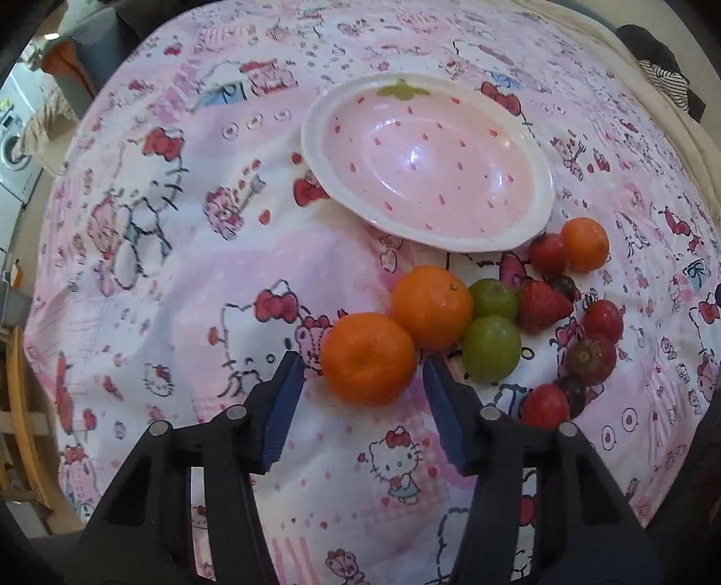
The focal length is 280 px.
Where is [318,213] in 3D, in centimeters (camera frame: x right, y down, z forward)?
(-2.7, -4.6, 16.7)

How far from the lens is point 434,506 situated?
0.094 m

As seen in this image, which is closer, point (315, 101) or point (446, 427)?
point (446, 427)

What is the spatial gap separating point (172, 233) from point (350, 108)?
173 millimetres

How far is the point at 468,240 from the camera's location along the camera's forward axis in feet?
0.503

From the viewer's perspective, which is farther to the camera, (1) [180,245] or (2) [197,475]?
(1) [180,245]

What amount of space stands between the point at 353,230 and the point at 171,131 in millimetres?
183

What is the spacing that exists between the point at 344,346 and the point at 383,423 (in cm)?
4.7

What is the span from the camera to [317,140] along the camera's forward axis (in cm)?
17.3

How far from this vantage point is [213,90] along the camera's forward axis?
0.187m

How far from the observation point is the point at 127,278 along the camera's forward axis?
5.61 inches

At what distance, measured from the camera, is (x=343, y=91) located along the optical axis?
19.4 cm

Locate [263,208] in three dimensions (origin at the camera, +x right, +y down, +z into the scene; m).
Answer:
(-0.065, -0.054, 0.171)

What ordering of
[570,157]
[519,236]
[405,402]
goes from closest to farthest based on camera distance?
[405,402] < [519,236] < [570,157]

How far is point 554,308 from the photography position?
13.4cm

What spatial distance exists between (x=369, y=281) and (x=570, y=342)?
138 mm

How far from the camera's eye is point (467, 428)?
69 mm
